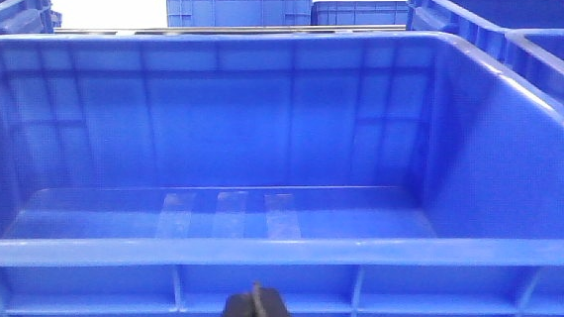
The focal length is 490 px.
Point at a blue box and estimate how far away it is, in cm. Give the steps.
Position in the image: (193, 4)
Opposite edges: (166, 5), (311, 5)
Size in pixels = 311 - 166 = 145 px
Actual size ≈ 41.1 cm
Depth = focal length × actual size / size in pixels = 490 × 41.1 / 145 = 138.9 cm
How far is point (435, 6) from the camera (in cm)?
61.1
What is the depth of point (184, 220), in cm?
47.3
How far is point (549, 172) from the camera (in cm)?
29.0
